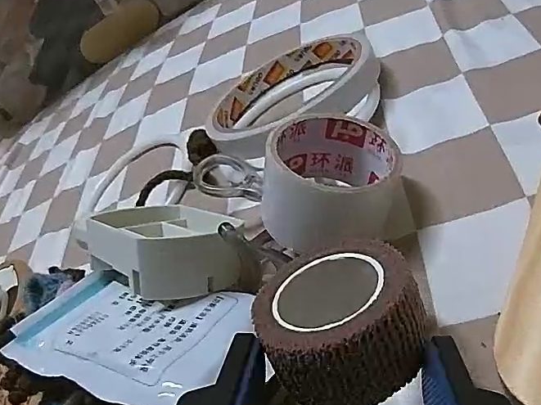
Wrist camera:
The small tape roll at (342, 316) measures 0.036 meters across.
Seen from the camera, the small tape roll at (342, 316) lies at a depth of 0.107 meters.
